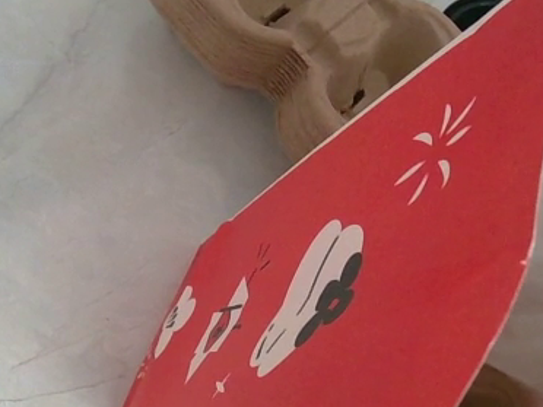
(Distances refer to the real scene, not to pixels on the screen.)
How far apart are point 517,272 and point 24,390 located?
0.900ft

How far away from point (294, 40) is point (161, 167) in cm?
10.8

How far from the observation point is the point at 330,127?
0.902 ft

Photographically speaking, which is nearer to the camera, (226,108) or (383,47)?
(383,47)

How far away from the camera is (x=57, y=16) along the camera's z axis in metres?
0.339

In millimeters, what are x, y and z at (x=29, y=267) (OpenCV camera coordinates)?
(-126, 34, 295)

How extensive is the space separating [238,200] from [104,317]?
10.3cm

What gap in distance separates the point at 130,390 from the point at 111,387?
0.011 meters

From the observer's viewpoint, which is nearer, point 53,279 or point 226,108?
point 53,279

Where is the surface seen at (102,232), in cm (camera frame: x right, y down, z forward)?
(-9.2, 1.6, 31.2)

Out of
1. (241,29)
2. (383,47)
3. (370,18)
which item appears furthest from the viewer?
(383,47)

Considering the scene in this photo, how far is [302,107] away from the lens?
11.25 inches

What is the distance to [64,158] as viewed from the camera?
317 mm

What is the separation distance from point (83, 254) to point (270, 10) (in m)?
0.170

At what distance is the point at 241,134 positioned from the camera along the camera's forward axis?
35.5 centimetres

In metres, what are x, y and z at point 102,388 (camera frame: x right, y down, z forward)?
(-0.087, 0.096, 0.289)

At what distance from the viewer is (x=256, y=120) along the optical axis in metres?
0.361

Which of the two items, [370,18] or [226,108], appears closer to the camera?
[370,18]

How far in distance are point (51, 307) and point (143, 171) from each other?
0.090 m

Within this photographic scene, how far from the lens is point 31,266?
0.295 meters

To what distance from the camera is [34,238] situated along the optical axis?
30.0 centimetres

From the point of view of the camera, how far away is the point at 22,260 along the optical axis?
295 millimetres

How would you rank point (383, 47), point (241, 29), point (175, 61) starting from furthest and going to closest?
point (175, 61) → point (383, 47) → point (241, 29)
